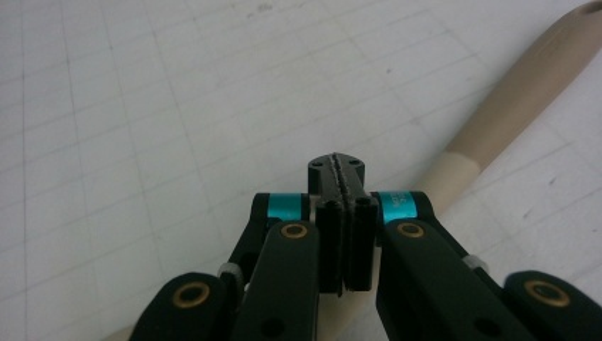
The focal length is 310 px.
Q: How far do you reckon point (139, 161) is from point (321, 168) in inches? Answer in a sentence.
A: I'd say 3.5 inches.
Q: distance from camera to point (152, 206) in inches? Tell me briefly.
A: Roughly 4.9 inches.
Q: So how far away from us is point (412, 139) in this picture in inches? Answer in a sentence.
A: I'd say 5.2 inches.
